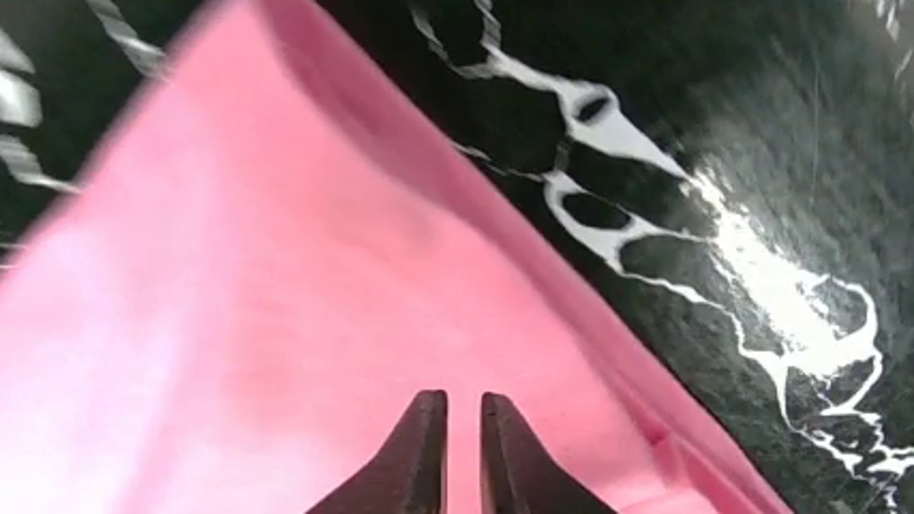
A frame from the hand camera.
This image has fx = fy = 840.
Looking at the gripper, is the pink cloth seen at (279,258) off to its left or its right? Left.
Camera-to-pink cloth range? 171 mm.
